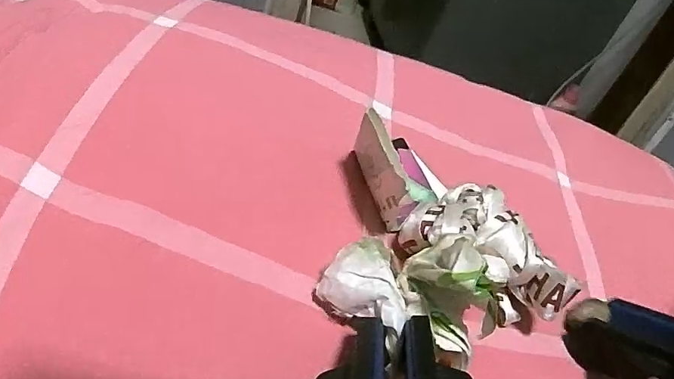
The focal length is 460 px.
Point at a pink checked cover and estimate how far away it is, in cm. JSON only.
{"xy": [83, 194], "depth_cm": 10.7}
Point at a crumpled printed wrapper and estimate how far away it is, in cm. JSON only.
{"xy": [483, 225], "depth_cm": 14.6}
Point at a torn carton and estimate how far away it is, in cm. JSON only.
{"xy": [385, 172], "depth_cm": 15.1}
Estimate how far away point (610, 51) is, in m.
1.057
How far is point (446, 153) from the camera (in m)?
0.206
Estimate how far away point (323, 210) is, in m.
0.152
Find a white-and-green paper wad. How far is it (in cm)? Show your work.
Position in the image: (363, 281)
Endpoints: (321, 273), (402, 287)
Apparent span = √((402 − 321)² + (287 − 273)²) = 82 px
True span ≈ 2.3 cm
Depth = focal length × true span / apparent span = 460 × 2.3 / 82 = 12.9 cm
